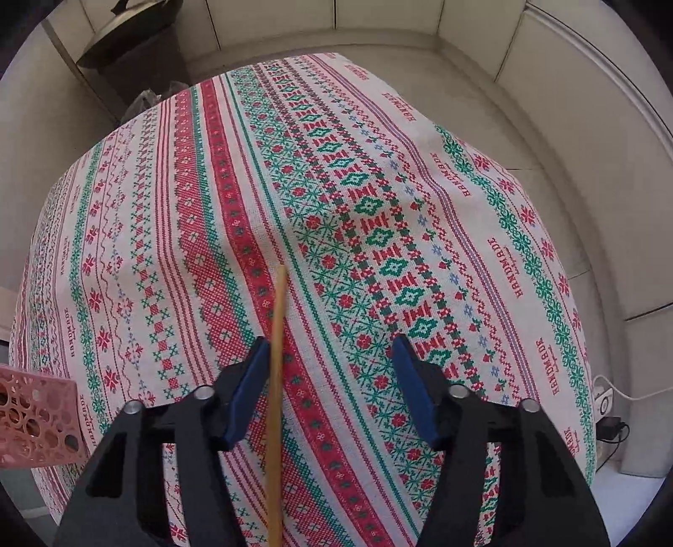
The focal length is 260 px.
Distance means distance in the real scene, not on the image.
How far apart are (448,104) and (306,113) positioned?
2.105ft

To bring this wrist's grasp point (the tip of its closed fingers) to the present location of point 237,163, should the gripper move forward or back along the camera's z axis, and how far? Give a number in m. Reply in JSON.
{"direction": "forward", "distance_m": 0.019}

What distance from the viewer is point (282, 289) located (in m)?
0.129

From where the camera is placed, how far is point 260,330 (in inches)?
4.86

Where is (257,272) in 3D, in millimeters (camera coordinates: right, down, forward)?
(-39, -3, 132)

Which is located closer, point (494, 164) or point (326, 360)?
point (326, 360)

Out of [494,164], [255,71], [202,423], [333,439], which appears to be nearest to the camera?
[202,423]

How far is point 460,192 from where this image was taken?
14.4 cm

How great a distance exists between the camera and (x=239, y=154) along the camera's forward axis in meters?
0.151

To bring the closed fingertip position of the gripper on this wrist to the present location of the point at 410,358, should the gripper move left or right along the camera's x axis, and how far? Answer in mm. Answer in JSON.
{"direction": "right", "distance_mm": 30}

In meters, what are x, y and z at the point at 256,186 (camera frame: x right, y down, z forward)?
(-0.044, -0.054, 0.141)

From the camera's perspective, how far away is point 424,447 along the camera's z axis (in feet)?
0.342

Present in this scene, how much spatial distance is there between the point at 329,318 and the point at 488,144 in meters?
0.662

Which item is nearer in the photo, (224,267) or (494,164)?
(224,267)

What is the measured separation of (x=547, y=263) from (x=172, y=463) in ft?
0.886

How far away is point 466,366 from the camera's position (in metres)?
0.116

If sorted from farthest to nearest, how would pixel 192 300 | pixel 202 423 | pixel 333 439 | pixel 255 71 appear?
pixel 255 71 → pixel 192 300 → pixel 333 439 → pixel 202 423

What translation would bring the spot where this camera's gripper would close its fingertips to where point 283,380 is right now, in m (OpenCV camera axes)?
(-0.025, 0.012, -0.013)

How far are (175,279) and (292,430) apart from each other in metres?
0.103

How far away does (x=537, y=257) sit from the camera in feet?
0.438

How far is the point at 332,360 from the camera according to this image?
0.391ft

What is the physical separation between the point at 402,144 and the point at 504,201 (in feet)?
0.268

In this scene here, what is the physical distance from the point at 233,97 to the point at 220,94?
2.1cm

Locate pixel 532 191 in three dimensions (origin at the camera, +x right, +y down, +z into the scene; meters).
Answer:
(0.488, -0.211, 0.466)

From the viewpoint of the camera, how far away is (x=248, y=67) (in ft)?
0.638

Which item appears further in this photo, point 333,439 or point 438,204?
point 438,204

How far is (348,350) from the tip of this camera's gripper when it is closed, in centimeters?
1.1
